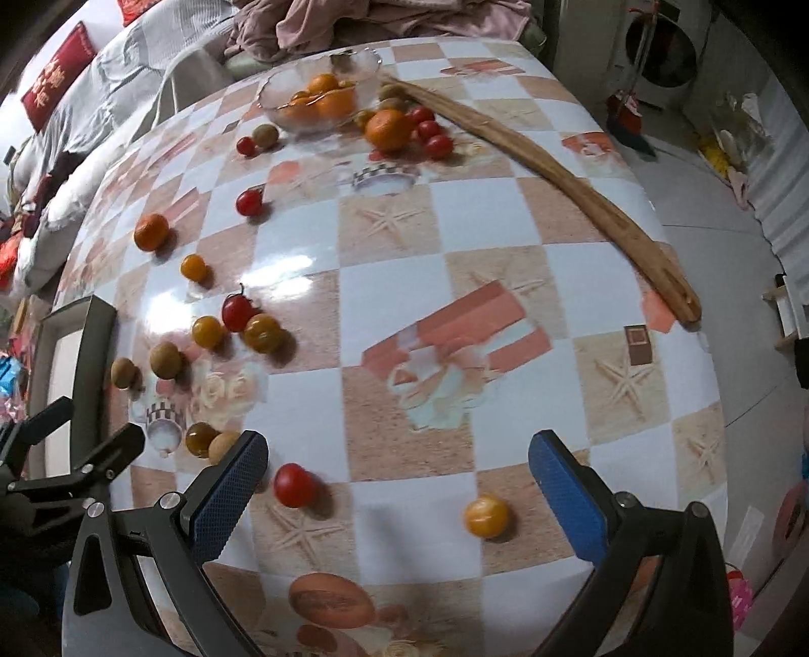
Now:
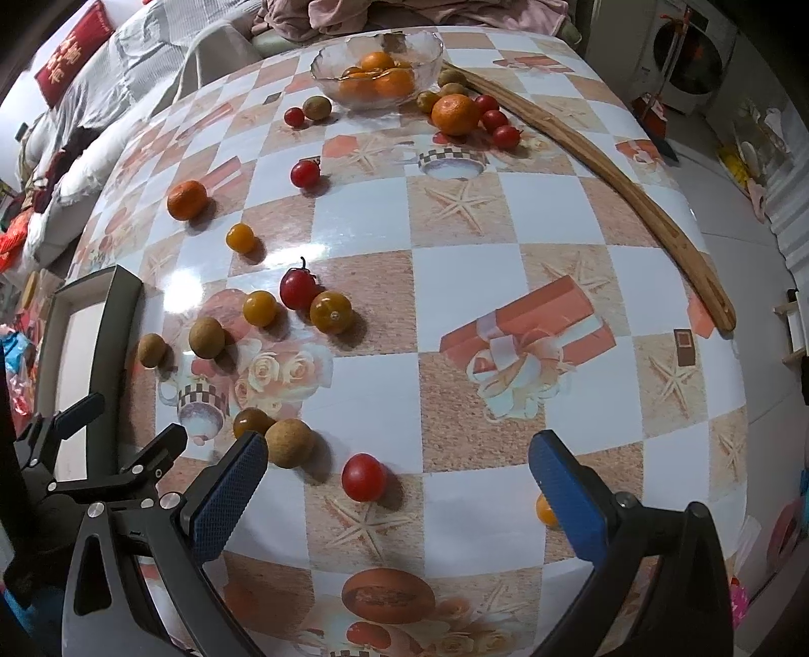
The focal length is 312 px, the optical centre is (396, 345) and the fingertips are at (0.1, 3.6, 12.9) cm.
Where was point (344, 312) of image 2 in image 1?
[272, 332]
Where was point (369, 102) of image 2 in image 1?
[311, 126]
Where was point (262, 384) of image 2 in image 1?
[212, 401]
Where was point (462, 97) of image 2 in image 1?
[394, 112]
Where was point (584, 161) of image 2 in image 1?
[523, 161]
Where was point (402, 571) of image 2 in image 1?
[339, 577]
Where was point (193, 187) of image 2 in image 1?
[156, 220]
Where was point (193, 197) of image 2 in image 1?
[157, 230]
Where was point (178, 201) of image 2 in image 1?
[143, 234]
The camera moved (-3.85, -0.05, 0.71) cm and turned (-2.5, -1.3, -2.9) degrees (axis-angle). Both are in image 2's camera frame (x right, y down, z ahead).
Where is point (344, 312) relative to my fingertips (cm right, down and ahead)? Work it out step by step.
Same point in image 1: (272, 332)
Lens distortion: too large to triangulate
Estimated depth ≈ 16.2 cm
Right of the camera = (x - centre x) × depth / focal length = (344 - 396) × 16.2 / 312 = -2.7 cm
Down from the camera = (y - centre y) × depth / focal length = (312 - 345) × 16.2 / 312 = -1.7 cm
Offset = (right, down, depth) - fingertips = (-2.7, -1.7, 16.2) - (0.1, 3.6, 12.9) = (-2.8, -5.3, 3.3) cm
Would closing now pinch that exact spot? no
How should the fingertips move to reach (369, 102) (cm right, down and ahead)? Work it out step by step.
Same point in image 1: (311, 126)
Lens distortion: too large to triangulate
Estimated depth ≈ 21.0 cm
Right of the camera ≈ -2.4 cm
Down from the camera ≈ -21.2 cm
Offset = (right, down, depth) - fingertips = (-2.4, -21.2, 21.0) - (0.1, 3.6, 12.9) = (-2.5, -24.8, 8.1) cm
Would closing now pinch that exact spot? no
